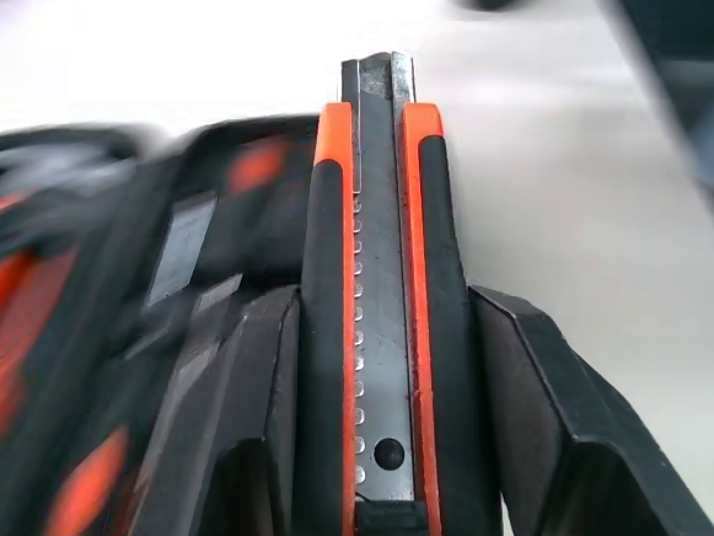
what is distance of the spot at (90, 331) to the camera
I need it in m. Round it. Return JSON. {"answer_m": 0.19}
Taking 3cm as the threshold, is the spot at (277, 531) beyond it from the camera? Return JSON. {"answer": true}
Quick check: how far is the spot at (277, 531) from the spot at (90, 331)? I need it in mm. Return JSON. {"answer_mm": 158}
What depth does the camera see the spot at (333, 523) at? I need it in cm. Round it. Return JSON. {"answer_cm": 7}
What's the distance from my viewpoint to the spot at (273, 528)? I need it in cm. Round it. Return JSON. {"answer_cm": 6}
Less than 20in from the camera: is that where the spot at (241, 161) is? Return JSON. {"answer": true}
